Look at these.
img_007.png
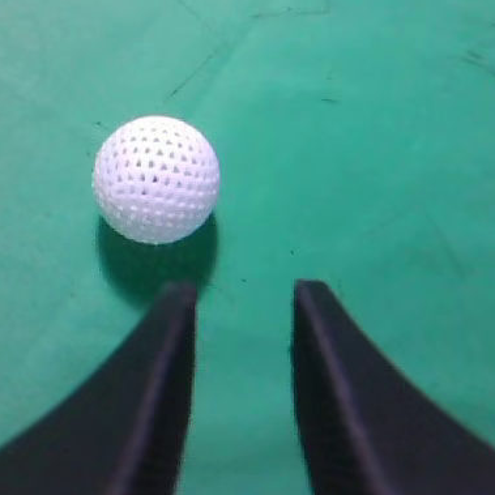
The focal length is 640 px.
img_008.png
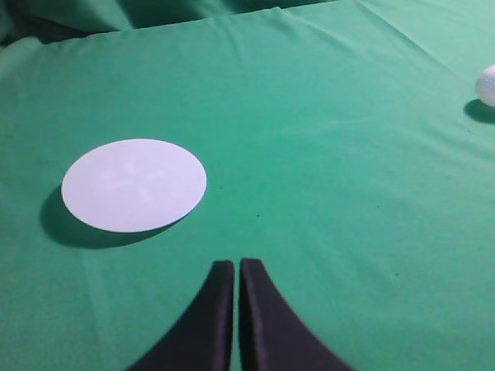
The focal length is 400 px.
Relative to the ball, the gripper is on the left.
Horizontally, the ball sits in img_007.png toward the left.
